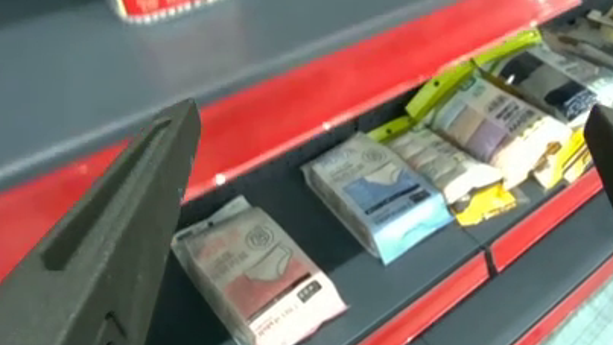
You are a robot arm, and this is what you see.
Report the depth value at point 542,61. 79.1 cm
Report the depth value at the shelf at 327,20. 31.1 cm
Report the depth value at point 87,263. 8.7 cm
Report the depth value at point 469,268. 68.3 cm
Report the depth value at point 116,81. 28.4 cm
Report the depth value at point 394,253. 67.9 cm
